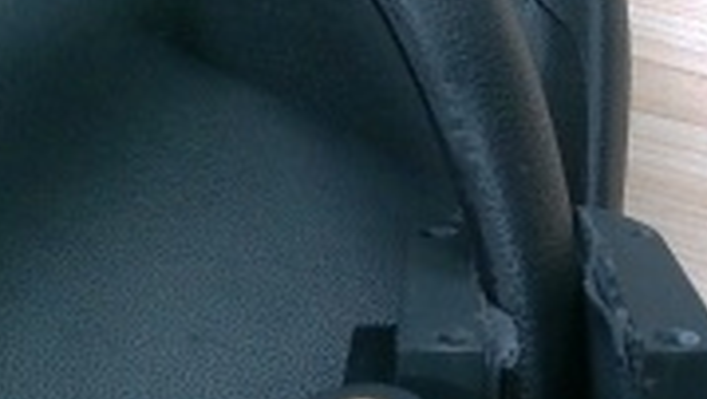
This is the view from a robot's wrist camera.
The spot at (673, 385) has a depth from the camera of 7.0 cm.
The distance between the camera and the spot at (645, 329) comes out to 7.3 cm.
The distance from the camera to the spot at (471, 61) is 8.7 cm.
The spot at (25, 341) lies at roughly 14.0 cm from the camera.
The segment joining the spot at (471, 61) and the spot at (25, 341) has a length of 9.0 cm.
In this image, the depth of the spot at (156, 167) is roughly 14.5 cm.
